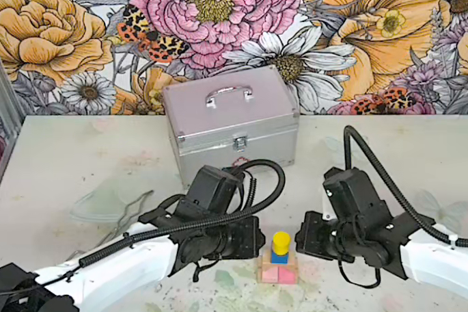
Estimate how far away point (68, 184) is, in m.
1.115
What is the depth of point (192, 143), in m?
0.996
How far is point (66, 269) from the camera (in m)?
0.515
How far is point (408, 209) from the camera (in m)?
0.625
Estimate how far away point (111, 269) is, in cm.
55.9
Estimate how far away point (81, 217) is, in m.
1.055
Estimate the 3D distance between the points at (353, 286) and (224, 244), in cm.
20.0
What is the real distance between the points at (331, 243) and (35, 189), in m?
0.648
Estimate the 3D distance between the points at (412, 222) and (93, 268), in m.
0.367
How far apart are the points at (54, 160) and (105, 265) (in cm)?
66.4
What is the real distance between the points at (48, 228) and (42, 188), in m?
0.105
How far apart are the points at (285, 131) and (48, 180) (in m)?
0.515
